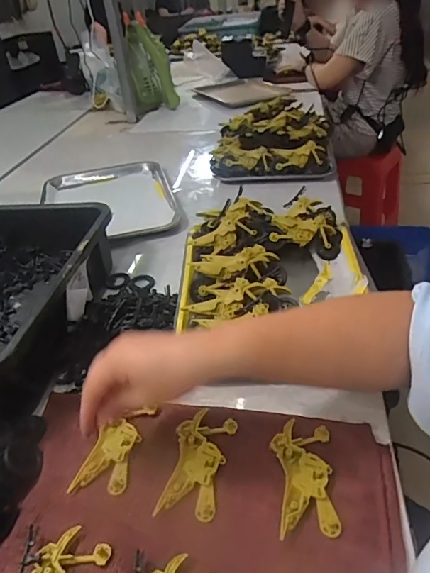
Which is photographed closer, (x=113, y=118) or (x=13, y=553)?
(x=13, y=553)

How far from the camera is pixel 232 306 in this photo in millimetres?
533

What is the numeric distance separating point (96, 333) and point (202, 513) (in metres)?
0.250

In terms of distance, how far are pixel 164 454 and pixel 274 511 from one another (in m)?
0.110

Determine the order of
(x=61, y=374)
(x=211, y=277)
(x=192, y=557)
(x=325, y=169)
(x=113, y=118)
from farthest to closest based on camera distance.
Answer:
(x=113, y=118) > (x=325, y=169) > (x=211, y=277) > (x=61, y=374) > (x=192, y=557)

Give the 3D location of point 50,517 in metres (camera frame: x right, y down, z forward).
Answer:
(-0.141, 0.198, 0.371)

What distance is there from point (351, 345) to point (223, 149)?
69.6 cm

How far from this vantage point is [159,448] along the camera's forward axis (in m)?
0.410

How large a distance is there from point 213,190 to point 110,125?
2.316 feet

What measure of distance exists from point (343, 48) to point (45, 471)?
1.583 metres

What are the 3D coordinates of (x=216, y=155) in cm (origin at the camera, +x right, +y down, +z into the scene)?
(0.4, -29.0, 95.9)

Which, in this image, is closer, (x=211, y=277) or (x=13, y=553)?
(x=13, y=553)

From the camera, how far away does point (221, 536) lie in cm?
34.8

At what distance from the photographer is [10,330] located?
582 millimetres

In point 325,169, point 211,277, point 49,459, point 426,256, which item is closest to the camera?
point 49,459

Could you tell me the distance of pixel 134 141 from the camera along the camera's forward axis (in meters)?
1.336

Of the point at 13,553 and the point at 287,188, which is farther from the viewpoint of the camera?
the point at 287,188

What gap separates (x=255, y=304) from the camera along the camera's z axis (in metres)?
0.528

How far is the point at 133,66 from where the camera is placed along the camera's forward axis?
1410 millimetres

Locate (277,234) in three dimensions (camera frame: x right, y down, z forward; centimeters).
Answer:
(9.6, -8.0, 66.7)

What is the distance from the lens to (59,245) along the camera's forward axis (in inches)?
29.18

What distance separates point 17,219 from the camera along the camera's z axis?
71.4 centimetres

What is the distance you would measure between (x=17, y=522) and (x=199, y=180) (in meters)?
0.769
